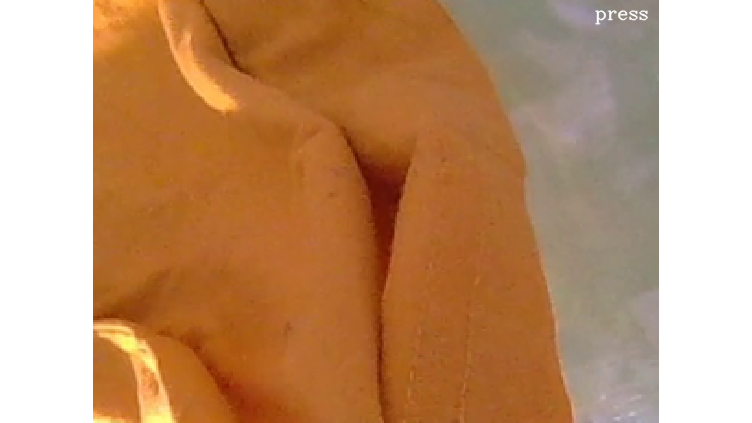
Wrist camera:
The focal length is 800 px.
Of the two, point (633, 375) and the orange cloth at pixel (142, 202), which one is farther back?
the orange cloth at pixel (142, 202)

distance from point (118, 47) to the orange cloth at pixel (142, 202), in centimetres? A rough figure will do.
roughly 5 cm

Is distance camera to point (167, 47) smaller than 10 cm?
no

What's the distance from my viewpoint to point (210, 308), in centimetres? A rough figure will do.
roughly 24 cm

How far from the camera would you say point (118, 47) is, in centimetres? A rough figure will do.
roughly 26 cm

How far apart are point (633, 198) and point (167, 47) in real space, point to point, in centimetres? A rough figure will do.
roughly 15 cm

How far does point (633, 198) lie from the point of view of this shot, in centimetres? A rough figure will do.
roughly 22 cm

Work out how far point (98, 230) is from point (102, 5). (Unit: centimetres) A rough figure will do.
roughly 7 cm

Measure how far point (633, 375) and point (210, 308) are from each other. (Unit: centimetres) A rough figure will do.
roughly 13 cm

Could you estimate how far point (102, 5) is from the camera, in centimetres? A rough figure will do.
roughly 25 cm

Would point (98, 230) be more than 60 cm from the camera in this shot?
no

